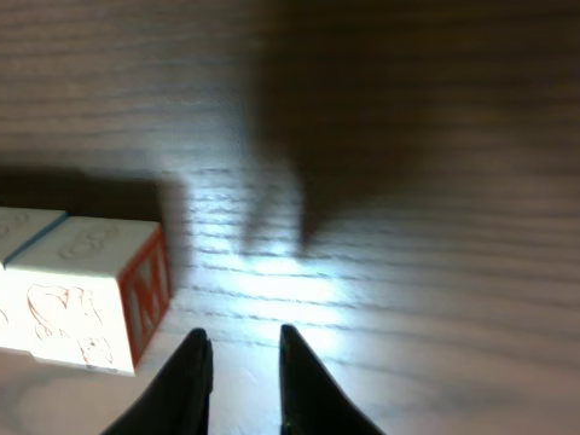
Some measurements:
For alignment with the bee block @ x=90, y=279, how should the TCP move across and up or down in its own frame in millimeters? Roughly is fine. Getting the TCP in line with the bee block @ x=90, y=279 takes 34 millimeters to the left and 20 millimeters up.
